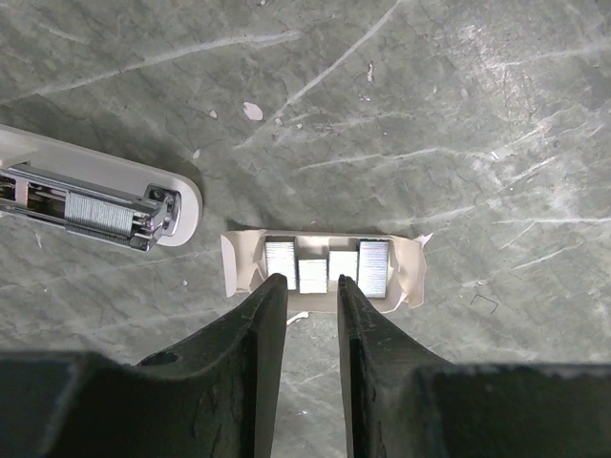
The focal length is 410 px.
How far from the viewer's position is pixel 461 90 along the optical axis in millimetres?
154

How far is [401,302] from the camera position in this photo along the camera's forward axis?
0.172 m

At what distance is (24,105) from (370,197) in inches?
5.48

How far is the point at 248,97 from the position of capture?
0.158 metres

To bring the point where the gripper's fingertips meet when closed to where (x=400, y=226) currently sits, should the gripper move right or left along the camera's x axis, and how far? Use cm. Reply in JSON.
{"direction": "right", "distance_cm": 3.9}

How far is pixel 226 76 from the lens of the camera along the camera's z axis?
156mm

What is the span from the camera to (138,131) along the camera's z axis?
0.165 meters

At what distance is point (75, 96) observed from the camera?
0.528 ft

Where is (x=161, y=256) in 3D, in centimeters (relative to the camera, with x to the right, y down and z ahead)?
(-6.3, 1.2, 18.4)

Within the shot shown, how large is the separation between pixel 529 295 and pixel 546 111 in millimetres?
83

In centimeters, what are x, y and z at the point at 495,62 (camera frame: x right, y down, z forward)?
(7.1, -6.2, 15.0)

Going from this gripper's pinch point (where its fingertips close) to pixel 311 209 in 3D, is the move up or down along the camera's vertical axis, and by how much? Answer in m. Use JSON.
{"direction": "up", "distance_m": 0.027}

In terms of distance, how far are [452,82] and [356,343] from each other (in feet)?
0.378

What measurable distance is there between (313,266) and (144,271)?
2.98 inches

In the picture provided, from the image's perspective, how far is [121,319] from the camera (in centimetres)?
19.7

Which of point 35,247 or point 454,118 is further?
point 35,247

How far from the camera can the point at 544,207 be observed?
0.170 meters

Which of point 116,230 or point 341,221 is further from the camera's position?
point 341,221

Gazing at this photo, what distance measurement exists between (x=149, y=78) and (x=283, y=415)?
17.1cm

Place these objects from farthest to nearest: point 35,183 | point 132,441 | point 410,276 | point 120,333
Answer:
1. point 120,333
2. point 410,276
3. point 35,183
4. point 132,441

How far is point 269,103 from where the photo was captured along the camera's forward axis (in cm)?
15.9

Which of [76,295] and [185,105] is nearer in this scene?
[185,105]

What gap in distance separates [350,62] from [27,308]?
0.181m

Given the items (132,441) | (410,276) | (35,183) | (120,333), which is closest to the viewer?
(132,441)

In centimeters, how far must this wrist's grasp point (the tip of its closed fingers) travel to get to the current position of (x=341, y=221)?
3.6

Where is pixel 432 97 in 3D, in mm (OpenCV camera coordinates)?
(49, -50, 156)

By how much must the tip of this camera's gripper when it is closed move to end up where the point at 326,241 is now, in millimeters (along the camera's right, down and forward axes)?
(7, -13, 26)
